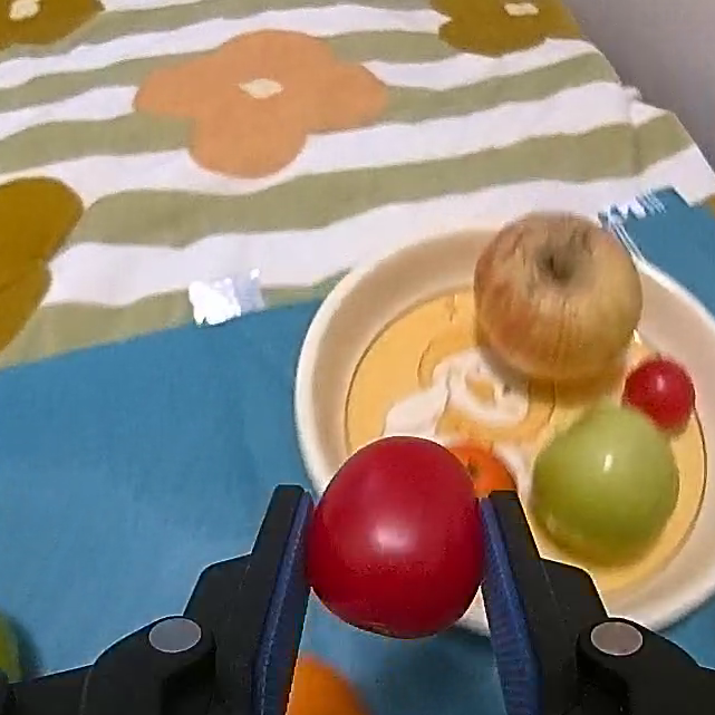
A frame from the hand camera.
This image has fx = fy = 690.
What's the actual width across the small red tomato at (398, 523) (cm)? roughly 2.8 centimetres
Which one is closer to the lens, the green apple at (609, 477) or the small red tomato at (398, 523), in this image? The small red tomato, I think.
Grasp planning: width of the green apple at (609, 477) (cm)? Somewhere near 5.5 centimetres.
